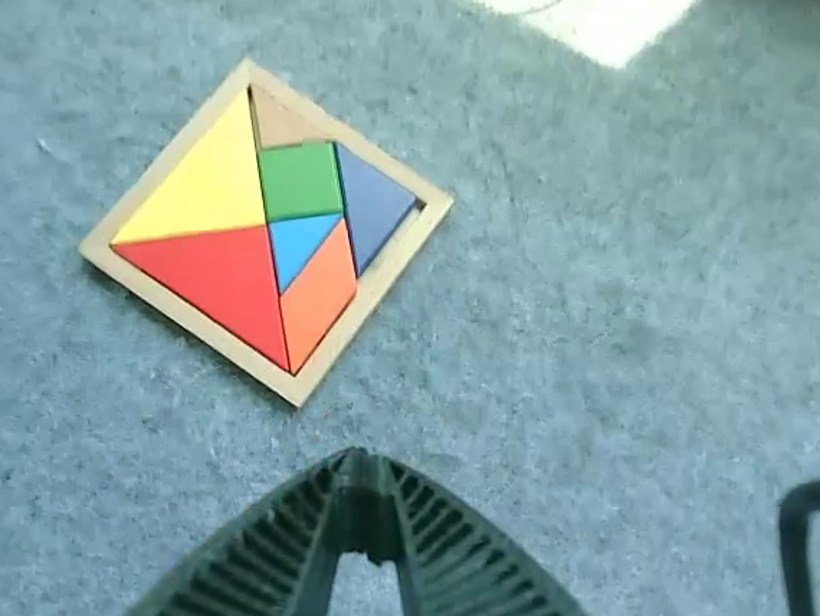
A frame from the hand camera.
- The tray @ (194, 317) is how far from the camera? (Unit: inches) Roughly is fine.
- Looks like 11 inches.
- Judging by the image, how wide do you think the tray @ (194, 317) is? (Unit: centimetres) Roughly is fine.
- That'd be about 12 centimetres.
